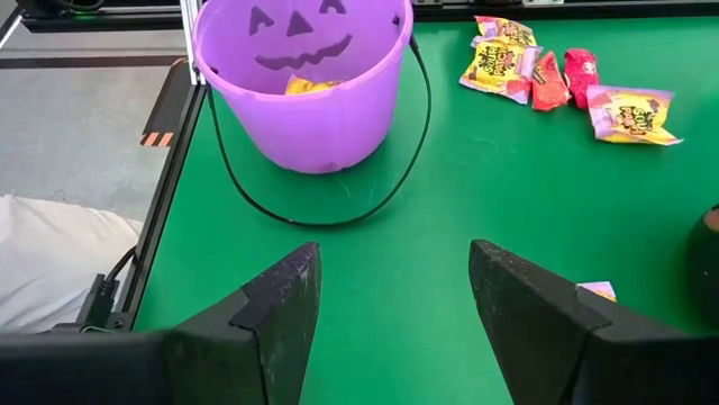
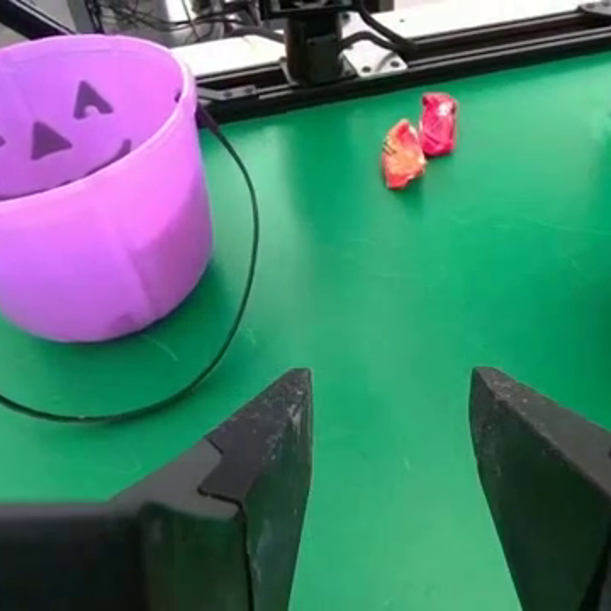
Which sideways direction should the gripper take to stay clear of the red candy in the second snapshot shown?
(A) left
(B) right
A
